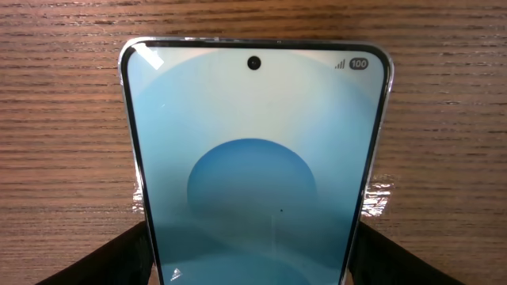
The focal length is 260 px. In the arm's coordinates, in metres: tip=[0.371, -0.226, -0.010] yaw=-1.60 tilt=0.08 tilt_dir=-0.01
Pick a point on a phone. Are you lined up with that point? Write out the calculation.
Phone: at (256, 111)
Where the gripper would land: (251, 234)
Error right in the image ≈ 0.002 m
Error up in the image ≈ 0.049 m
Image right, in the arm's axes = (cos(yaw), sin(yaw)) = (cos(-1.60), sin(-1.60)) = (-0.029, -1.000)
Image up, in the arm's axes = (-sin(yaw), cos(yaw)) = (1.000, -0.029)
Move = error right × image right + error up × image up = 0.002 × (-0.029, -1.000) + 0.049 × (1.000, -0.029) = (0.049, -0.003) m
Target = tip + move = (0.371, -0.226) + (0.049, -0.003) = (0.420, -0.229) m
Length of the move = √(0.049² + (-0.003)²) = 0.049 m
Lined up (within 0.02 m)? 0.049 ≥ 0.02, so no
